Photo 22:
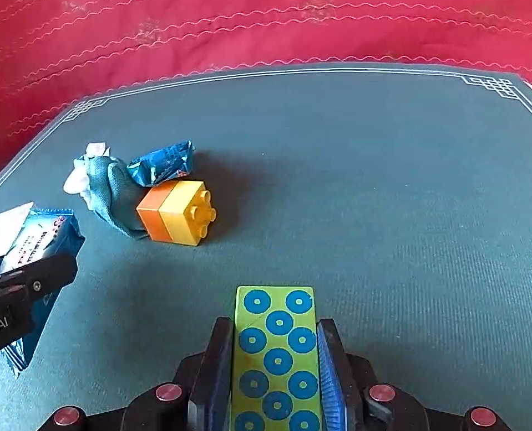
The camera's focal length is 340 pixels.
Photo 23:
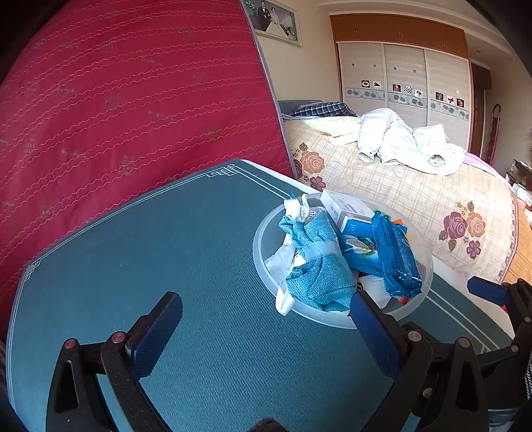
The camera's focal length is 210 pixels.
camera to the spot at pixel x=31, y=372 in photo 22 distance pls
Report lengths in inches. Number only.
6.4

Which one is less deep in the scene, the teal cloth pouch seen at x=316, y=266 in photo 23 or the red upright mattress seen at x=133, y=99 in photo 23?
teal cloth pouch

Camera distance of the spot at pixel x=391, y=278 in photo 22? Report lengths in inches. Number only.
7.2

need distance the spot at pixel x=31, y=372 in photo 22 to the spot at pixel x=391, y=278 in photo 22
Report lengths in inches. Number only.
9.1

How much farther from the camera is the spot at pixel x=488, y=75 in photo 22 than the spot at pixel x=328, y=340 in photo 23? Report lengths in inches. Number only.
8.8

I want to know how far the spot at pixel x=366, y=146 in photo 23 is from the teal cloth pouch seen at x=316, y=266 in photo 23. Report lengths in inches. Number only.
36.7

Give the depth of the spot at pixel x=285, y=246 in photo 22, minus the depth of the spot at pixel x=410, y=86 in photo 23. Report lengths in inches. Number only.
-67.3

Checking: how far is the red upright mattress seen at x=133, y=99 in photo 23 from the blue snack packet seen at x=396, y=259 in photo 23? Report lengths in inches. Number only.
29.6

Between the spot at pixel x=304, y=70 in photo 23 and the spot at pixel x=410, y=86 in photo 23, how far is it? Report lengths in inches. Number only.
68.4

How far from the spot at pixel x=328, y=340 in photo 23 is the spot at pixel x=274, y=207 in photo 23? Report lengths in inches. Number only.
9.5

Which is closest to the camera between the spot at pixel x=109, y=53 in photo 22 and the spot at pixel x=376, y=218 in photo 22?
spot at pixel x=376, y=218 in photo 22

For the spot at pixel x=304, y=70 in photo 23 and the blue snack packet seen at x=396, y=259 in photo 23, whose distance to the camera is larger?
spot at pixel x=304, y=70 in photo 23

